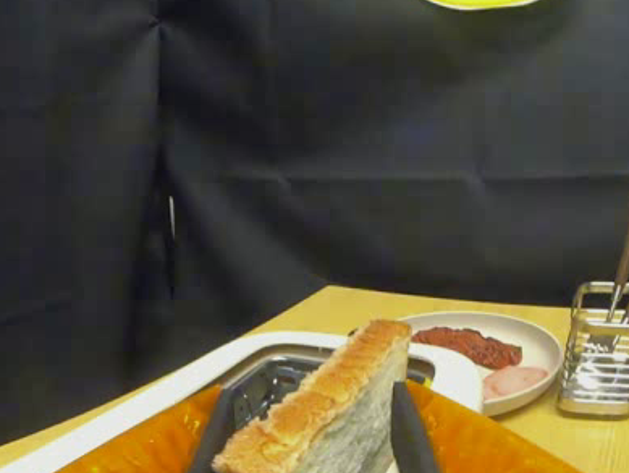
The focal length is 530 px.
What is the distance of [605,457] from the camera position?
0.32 meters

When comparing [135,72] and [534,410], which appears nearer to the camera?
[534,410]

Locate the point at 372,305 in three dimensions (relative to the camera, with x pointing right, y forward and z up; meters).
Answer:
(0.080, 0.722, -0.110)

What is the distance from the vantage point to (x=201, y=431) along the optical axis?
0.402 feet

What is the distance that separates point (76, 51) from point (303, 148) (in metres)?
0.42

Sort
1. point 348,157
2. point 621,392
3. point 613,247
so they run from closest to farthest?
point 621,392 → point 613,247 → point 348,157

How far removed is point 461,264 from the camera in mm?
750

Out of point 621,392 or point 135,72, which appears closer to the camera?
point 621,392

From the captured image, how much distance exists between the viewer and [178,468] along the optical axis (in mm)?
104

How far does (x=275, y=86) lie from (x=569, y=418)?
696 mm

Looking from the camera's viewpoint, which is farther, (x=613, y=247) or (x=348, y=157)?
(x=348, y=157)

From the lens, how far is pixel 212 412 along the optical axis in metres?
0.13

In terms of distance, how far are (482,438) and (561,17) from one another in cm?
70.0

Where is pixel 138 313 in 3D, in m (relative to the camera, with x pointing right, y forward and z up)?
(-0.325, 0.939, -0.169)

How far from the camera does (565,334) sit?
0.57 metres

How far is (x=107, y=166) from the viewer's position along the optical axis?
0.85 m

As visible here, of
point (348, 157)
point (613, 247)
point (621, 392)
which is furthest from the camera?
point (348, 157)

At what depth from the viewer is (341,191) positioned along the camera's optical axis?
2.672ft

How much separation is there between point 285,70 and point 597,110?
19.18 inches

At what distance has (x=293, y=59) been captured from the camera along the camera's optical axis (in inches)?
31.65

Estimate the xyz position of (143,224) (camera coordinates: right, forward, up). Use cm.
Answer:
(-31.2, 93.2, 2.0)

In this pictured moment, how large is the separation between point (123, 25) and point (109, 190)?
0.34m

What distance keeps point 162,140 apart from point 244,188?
8.41 inches
